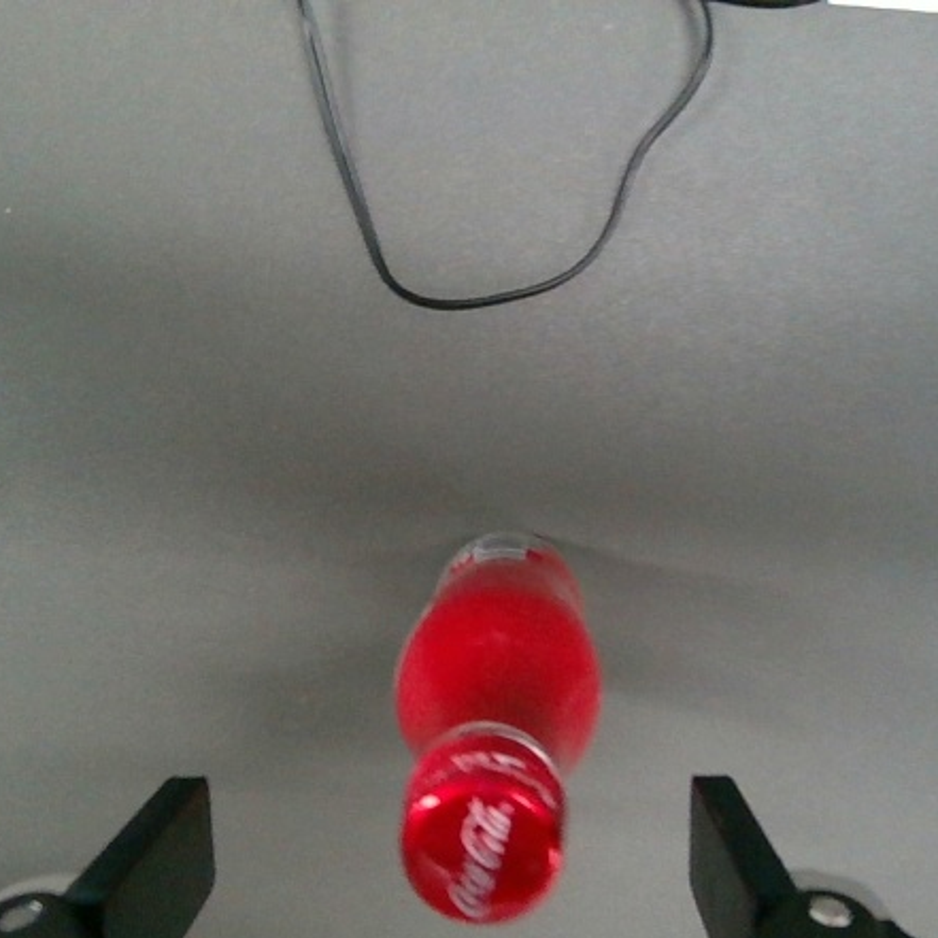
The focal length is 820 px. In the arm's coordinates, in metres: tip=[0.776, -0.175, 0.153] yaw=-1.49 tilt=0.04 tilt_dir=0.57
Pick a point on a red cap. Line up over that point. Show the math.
Red cap: at (483, 849)
Spot straight below the gripper: (441, 793)
Gap right in the image ≈ 0.010 m
Gap up in the image ≈ 0.007 m, ignoring height (the point only appears below the landing spot because of the viewpoint)
Image right, in the arm's axes = (cos(yaw), sin(yaw)) = (cos(-1.49), sin(-1.49)) = (0.081, -0.997)
Image up, in the arm's axes = (-sin(yaw), cos(yaw)) = (0.997, 0.081)
Move = gap right × image right + gap up × image up = 0.010 × (0.081, -0.997) + 0.007 × (0.997, 0.081) = (0.008, -0.009) m
Goal = tip + move = (0.776, -0.175) + (0.008, -0.009) = (0.784, -0.184) m
Distance to move = √(0.008² + (-0.009)²) = 0.012 m
Lined up before moving (within 0.02 m)? 0.012 < 0.02, so yes
